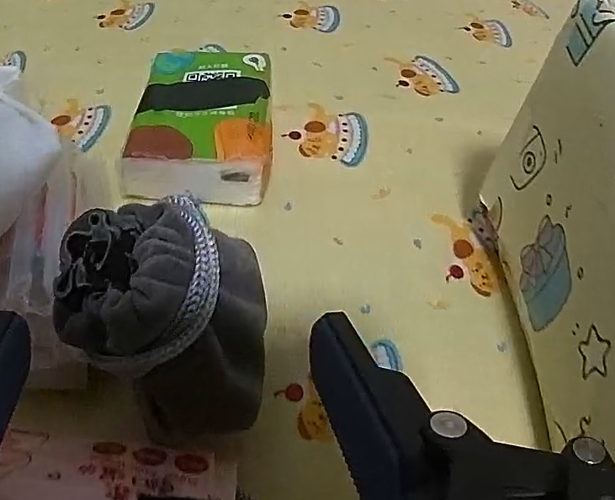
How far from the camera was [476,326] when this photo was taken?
170 millimetres

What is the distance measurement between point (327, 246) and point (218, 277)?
0.083m

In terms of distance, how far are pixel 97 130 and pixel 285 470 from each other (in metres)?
0.164

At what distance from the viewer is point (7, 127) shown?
129 mm

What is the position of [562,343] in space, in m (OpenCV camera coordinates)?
(0.074, 0.028, 0.134)

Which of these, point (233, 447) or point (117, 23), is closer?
point (233, 447)

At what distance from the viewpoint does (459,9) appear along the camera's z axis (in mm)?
325

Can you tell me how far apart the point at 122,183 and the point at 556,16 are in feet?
1.139

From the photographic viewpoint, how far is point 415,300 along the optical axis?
17.4cm

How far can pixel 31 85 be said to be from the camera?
23.1 cm

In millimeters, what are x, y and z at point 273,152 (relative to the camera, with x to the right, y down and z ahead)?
(-13, -38, 204)

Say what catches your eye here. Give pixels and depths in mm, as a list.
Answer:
- green tissue pack (203,127): 183 mm
- pink packet (106,476): 103 mm
- grey drawstring pouch (165,291): 103 mm

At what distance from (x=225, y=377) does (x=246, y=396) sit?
0.036 ft

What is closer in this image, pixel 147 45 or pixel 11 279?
pixel 11 279

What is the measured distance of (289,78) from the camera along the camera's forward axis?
0.249 metres

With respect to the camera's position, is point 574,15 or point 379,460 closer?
point 379,460

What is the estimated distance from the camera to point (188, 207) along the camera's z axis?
0.114 meters

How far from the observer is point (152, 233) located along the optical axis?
0.107m
